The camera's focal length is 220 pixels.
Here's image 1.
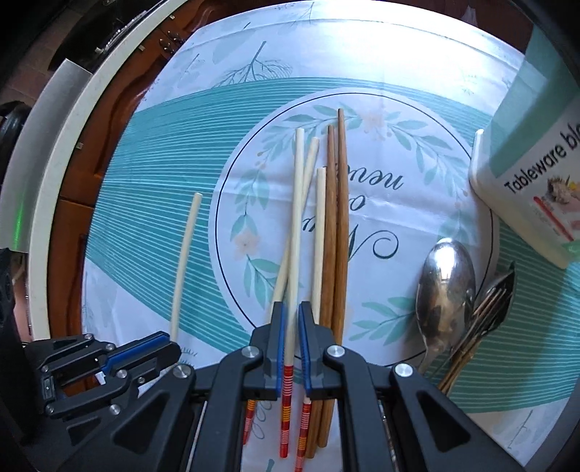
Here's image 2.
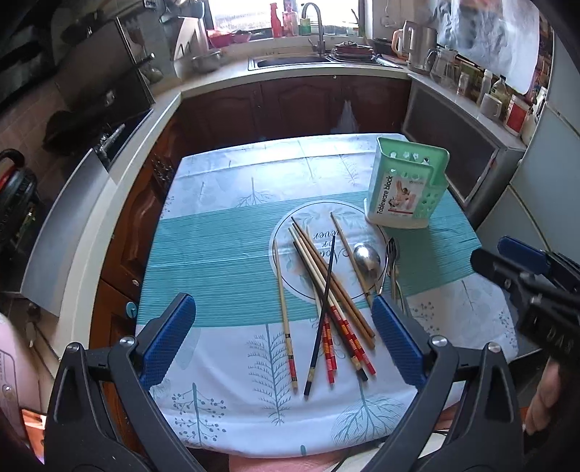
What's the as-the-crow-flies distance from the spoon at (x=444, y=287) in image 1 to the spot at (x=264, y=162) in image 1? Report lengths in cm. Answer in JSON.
{"estimate_cm": 14.3}
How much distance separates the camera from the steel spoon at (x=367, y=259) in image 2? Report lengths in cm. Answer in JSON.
{"estimate_cm": 34.7}
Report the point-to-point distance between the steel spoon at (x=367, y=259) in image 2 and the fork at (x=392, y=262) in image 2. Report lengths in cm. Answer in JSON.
{"estimate_cm": 4.7}
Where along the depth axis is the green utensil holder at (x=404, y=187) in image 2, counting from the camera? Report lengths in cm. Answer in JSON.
{"estimate_cm": 31.2}
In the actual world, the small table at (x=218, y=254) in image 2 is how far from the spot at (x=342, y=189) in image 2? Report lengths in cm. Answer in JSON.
{"estimate_cm": 28.5}
